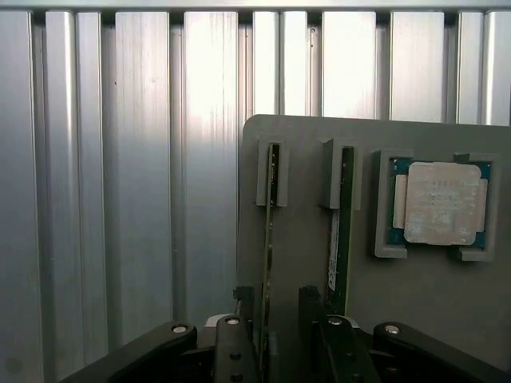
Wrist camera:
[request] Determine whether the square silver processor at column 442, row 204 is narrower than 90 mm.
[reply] Yes.
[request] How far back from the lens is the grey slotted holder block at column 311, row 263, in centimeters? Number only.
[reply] 17.8
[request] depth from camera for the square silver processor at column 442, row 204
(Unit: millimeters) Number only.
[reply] 163
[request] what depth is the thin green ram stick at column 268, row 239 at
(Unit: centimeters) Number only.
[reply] 16.8
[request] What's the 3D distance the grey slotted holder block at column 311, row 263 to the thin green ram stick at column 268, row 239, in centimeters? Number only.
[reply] 3.1
